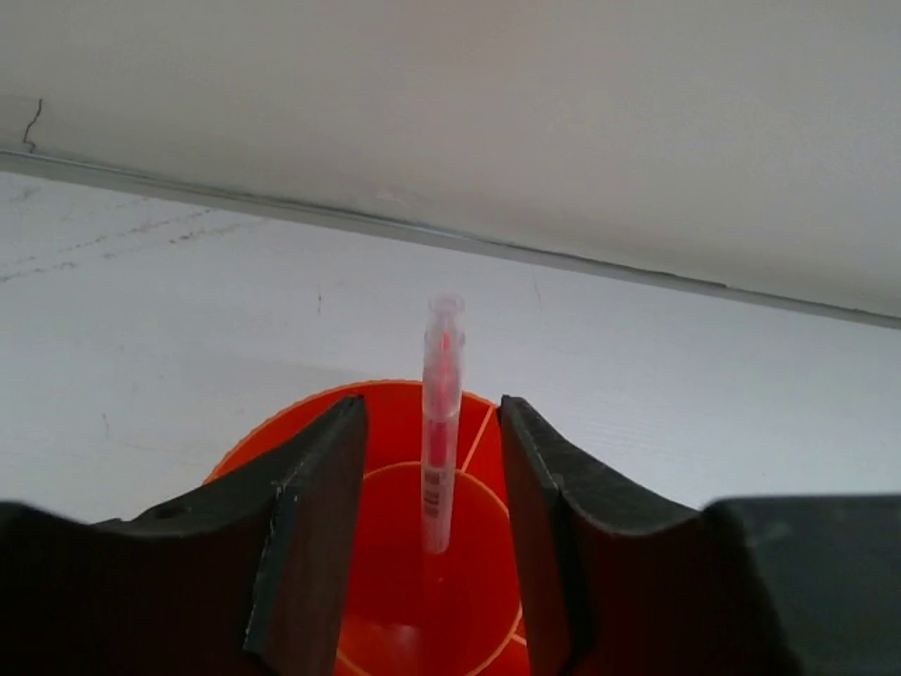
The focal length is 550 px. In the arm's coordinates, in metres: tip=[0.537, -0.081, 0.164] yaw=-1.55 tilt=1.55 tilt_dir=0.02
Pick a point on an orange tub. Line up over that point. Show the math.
Orange tub: pixel (394, 409)
Spot straight below the gripper: (417, 452)
Gap right in the image ≈ -0.005 m
Gap up in the image ≈ 0.032 m
Image right, in the arm's axes = (cos(yaw), sin(yaw)) = (cos(-1.55), sin(-1.55)) = (0.021, -1.000)
Image up, in the arm's axes = (-sin(yaw), cos(yaw)) = (1.000, 0.021)
Move = gap right · image right + gap up · image up = -0.005 · (0.021, -1.000) + 0.032 · (1.000, 0.021) = (0.032, 0.006) m
New position = tip + move = (0.537, -0.081) + (0.032, 0.006) = (0.569, -0.075) m
Length of the move = √(0.032² + 0.006²) = 0.033 m
Lined up before moving (within 0.02 m)? 0.033 ≥ 0.02, so no
